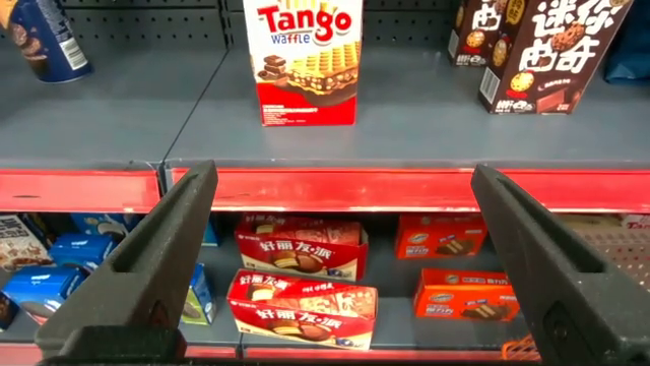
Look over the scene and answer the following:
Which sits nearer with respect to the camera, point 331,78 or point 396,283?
point 331,78

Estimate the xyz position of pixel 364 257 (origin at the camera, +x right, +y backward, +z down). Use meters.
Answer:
(0.076, -0.622, 0.141)

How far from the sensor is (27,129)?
350mm

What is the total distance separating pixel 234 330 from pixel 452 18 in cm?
61.7

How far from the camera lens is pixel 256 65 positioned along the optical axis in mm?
301

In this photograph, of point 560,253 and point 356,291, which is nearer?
point 560,253

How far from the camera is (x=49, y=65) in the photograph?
1.347ft

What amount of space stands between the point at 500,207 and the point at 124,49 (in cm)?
58.0

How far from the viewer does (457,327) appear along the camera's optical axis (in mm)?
586

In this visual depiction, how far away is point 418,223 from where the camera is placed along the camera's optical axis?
645 millimetres

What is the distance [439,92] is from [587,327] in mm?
362

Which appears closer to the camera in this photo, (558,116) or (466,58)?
(558,116)

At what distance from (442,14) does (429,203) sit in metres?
0.313

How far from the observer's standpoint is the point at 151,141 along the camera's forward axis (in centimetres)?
33.1

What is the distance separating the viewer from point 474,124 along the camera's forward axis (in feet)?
1.116

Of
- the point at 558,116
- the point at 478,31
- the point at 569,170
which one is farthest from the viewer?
the point at 478,31

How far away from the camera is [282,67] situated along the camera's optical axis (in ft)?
0.990

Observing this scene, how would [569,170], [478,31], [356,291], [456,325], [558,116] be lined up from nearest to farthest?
[569,170] → [558,116] → [478,31] → [356,291] → [456,325]

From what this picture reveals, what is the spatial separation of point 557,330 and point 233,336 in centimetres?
60.1

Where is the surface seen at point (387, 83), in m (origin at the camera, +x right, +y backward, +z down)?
(0.079, -0.410, -0.122)

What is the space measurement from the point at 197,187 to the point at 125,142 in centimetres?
28.0

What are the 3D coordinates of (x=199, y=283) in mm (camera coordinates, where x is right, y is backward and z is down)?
(-207, -551, 168)

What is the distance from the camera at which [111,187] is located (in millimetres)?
308
